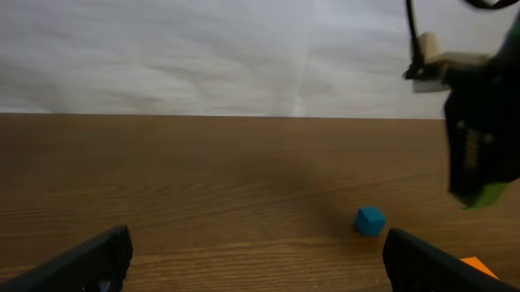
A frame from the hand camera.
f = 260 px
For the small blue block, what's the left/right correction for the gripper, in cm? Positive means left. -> -13.8
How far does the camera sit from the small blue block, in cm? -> 34.0
